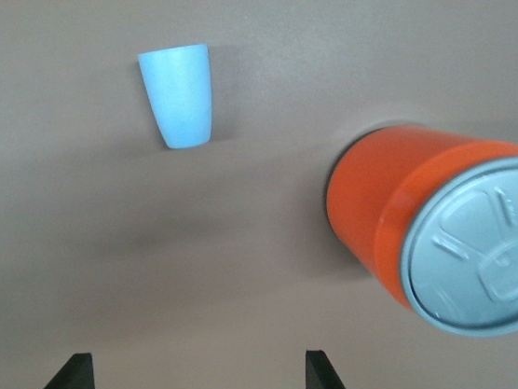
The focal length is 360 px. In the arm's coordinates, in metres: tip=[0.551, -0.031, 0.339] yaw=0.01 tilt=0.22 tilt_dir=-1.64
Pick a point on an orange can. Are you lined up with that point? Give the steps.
Orange can: pixel (423, 200)
Where the gripper would land: (217, 186)
Error right in the image ≈ 0.174 m
Error up in the image ≈ 0.031 m (measured parallel to the ground, though from here the point appears below the landing spot)
Image right, in the arm's axes = (cos(yaw), sin(yaw)) = (cos(0.01), sin(0.01)) = (1.000, 0.010)
Image up, in the arm's axes = (-sin(yaw), cos(yaw)) = (-0.010, 1.000)
Move = error right × image right + error up × image up = 0.174 × (1.000, 0.010) + 0.031 × (-0.010, 1.000) = (0.174, 0.033) m
Goal = tip + move = (0.551, -0.031) + (0.174, 0.033) = (0.725, 0.002) m
Distance to move = √(0.174² + 0.033²) = 0.177 m
Lined up (within 0.02 m)? 0.177 ≥ 0.02, so no
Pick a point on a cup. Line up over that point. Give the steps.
Cup: pixel (177, 78)
Where the gripper would land: (217, 186)
Error right in the image ≈ -0.038 m
Error up in the image ≈ 0.131 m
Image right, in the arm's axes = (cos(yaw), sin(yaw)) = (cos(0.01), sin(0.01)) = (1.000, 0.010)
Image up, in the arm's axes = (-sin(yaw), cos(yaw)) = (-0.010, 1.000)
Move = error right × image right + error up × image up = -0.038 × (1.000, 0.010) + 0.131 × (-0.010, 1.000) = (-0.039, 0.131) m
Goal = tip + move = (0.551, -0.031) + (-0.039, 0.131) = (0.512, 0.100) m
Distance to move = √((-0.039)² + 0.131²) = 0.137 m
Lined up already (within 0.02 m)? 0.137 ≥ 0.02, so no
